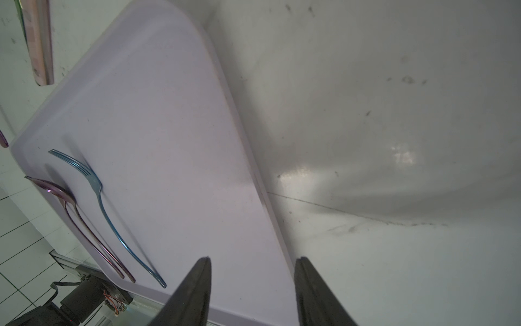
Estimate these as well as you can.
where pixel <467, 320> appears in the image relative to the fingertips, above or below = below
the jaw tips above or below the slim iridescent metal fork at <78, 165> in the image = below
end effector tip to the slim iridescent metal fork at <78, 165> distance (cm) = 22
